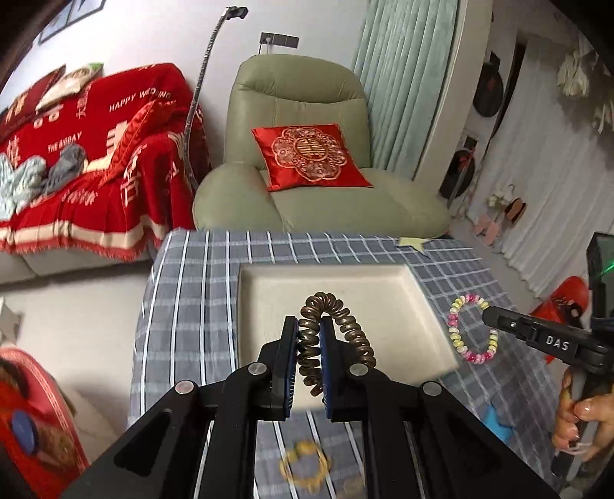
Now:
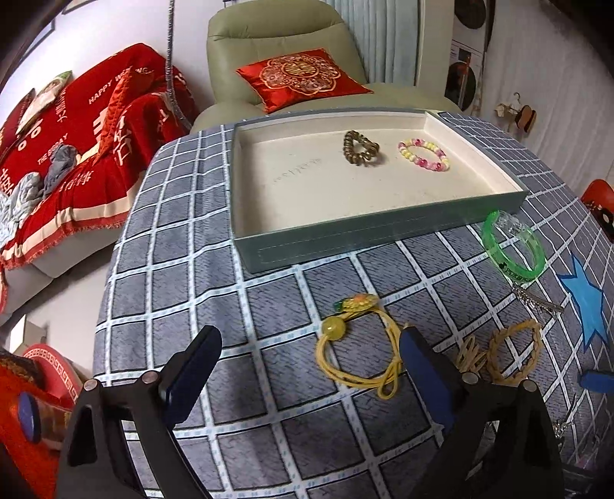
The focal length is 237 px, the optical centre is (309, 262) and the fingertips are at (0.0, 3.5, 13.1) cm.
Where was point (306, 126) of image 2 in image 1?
[299, 273]
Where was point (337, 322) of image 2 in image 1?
[293, 452]
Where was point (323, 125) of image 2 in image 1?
[314, 273]
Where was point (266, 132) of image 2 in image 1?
[265, 272]
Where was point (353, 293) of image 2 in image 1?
[304, 436]
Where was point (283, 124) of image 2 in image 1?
[280, 268]
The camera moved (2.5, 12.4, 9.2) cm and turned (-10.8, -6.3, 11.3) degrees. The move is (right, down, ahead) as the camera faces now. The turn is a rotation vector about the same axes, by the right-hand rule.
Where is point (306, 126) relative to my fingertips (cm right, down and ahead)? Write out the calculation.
Match in image 1: (299, 273)
Lens distortion: too large to triangulate
Depth ≈ 27.4 cm
Right of the camera ≈ -0.5 cm
Down from the camera ≈ -17.8 cm
Offset = (right, down, depth) - fingertips = (-0.5, -17.8, 27.4) - (0.0, 3.5, 13.1) = (-0.5, -21.3, 14.3) cm
Would closing now pinch that exact spot? no
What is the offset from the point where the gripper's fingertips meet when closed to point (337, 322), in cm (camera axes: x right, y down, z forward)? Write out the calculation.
Match in image 1: (293, 452)
Lens distortion: too large to triangulate
Depth ≈ 12.5 cm
Right of the camera = (x - centre x) · depth / focal length = (337 - 309) · 12.5 / 237 = 1.5 cm
Down from the camera = (y - centre y) · depth / focal length = (322 - 262) · 12.5 / 237 = 3.2 cm
Offset = (right, down, depth) - fingertips = (1.5, 3.2, 12.5) - (0.0, 3.5, 13.1) = (1.5, -0.3, -0.6) cm
Would closing now pinch that exact spot? yes
